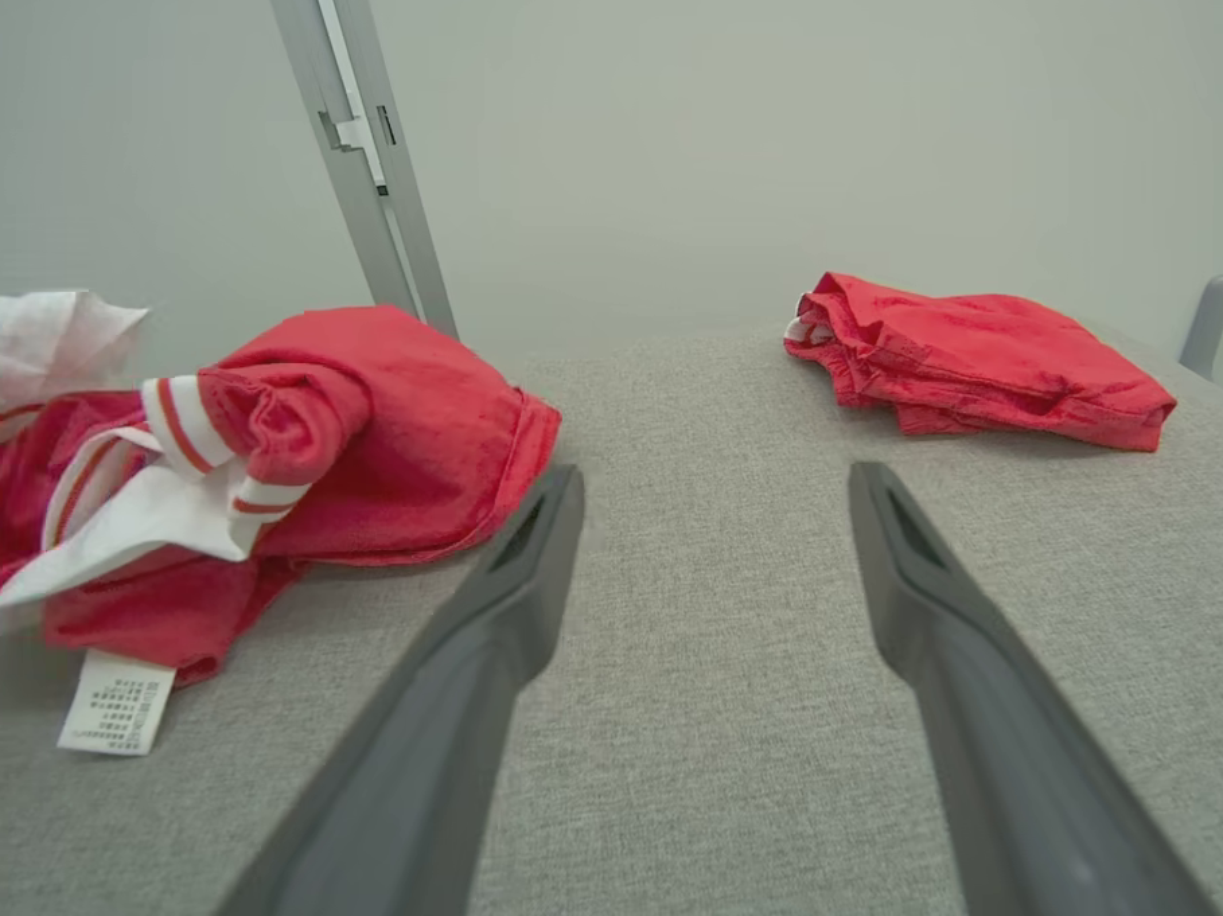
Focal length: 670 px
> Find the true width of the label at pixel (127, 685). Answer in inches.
1.0 inches
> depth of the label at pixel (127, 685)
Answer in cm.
Maybe 20.7 centimeters.
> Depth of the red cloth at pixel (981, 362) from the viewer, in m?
Approximately 0.309 meters.
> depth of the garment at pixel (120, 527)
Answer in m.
About 0.199 meters.
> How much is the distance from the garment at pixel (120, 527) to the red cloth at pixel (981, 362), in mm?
I get 335 millimeters.
